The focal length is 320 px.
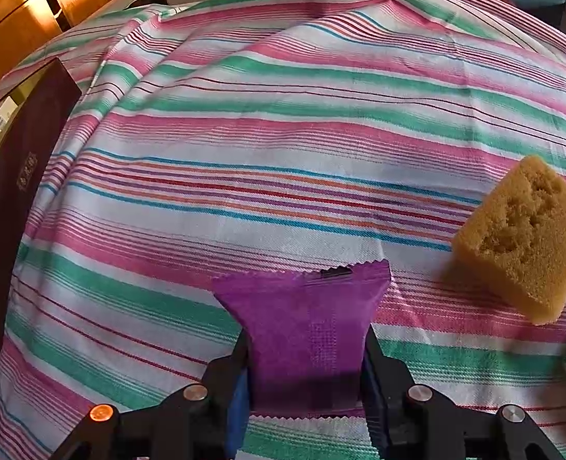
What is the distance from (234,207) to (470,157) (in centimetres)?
13.2

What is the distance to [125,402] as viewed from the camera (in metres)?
0.111

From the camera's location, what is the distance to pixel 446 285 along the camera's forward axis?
0.121 m

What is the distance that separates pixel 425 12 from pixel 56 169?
13.31 inches

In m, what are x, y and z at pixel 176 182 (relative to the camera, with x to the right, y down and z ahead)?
(-0.059, -0.027, 0.168)

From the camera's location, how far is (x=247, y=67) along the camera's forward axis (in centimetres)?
21.0

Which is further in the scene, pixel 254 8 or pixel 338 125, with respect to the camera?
pixel 254 8

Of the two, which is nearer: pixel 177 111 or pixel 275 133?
pixel 275 133

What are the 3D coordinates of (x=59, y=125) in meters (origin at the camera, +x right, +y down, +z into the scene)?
(-0.204, -0.097, 0.225)

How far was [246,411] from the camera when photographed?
0.081 m

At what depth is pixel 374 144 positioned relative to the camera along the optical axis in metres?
0.163

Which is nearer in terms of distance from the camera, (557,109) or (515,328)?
(515,328)

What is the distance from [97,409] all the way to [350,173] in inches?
5.73

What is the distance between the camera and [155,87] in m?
0.221

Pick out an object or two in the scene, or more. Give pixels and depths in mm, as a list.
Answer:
- purple packet [305,326]: 89 mm

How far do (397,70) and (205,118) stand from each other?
0.137 metres

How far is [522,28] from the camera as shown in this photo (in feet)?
0.720

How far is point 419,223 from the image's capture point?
138 mm
